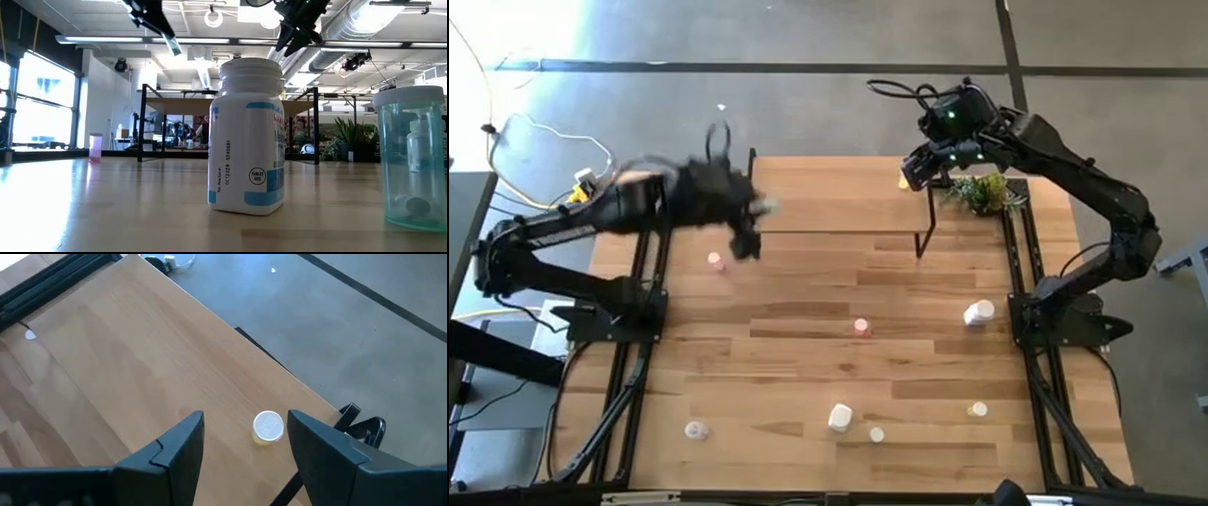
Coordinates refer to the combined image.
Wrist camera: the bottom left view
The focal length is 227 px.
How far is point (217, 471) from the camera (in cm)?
23.9
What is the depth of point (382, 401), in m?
1.271
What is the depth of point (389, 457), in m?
0.062
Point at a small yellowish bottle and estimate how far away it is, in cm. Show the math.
Location: (268, 428)
Opposite edges: (267, 410), (267, 443)
Size in the image = 443 − 410 = 33 px
True size ≈ 2.8 cm
Depth = focal length × true size / size in the image = 227 × 2.8 / 33 = 19.3 cm
